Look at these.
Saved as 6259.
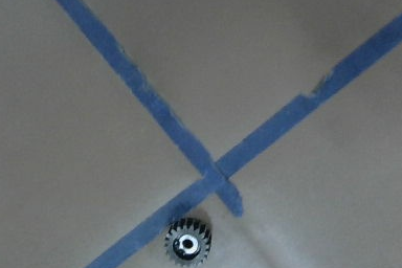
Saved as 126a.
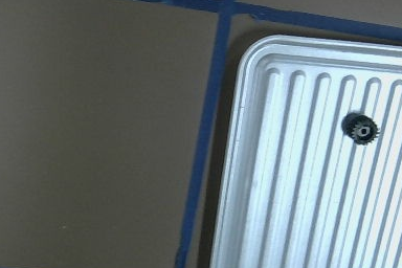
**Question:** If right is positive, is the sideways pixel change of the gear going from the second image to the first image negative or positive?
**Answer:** Negative.

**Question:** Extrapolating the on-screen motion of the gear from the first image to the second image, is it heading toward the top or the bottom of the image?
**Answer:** The top.

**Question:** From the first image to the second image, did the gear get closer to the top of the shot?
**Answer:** Yes.

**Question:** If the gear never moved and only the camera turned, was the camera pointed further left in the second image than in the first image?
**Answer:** Yes.

